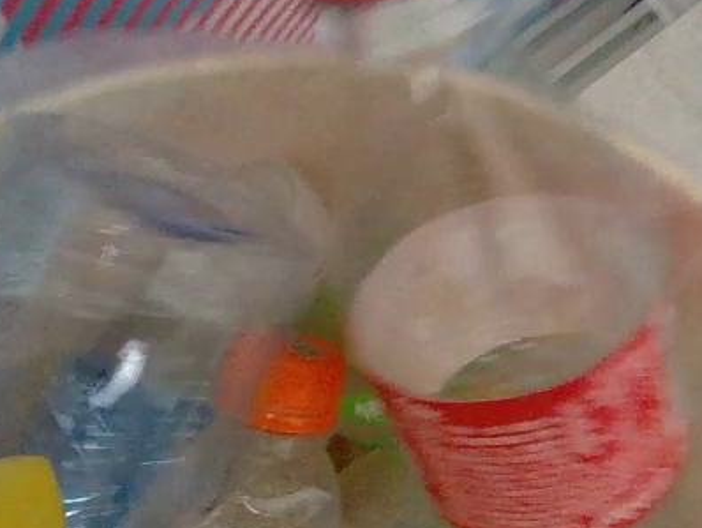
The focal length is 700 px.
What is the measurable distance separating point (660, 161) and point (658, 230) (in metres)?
0.02

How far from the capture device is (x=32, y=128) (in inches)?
4.86

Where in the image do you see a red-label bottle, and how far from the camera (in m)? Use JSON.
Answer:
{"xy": [526, 405], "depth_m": 0.120}

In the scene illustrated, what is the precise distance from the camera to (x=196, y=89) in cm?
13.1

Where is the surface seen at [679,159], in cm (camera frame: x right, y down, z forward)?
(23.5, -7.4, 47.6)

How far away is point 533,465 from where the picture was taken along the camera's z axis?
0.407ft

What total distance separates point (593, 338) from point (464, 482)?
1.44 inches

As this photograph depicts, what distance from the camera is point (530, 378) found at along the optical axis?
0.12 m

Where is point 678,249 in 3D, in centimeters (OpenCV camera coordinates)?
(7.6, -0.3, 15.6)

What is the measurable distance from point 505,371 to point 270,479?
0.242 ft

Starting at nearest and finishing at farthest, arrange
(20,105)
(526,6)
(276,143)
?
(20,105)
(276,143)
(526,6)

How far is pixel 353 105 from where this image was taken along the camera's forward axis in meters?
0.14

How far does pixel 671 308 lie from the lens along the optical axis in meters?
0.18

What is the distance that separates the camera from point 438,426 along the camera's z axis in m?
0.13

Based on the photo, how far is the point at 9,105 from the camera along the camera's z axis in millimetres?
122

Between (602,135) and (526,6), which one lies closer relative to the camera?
(602,135)

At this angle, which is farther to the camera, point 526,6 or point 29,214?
point 526,6

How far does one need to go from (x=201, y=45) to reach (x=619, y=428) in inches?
4.18
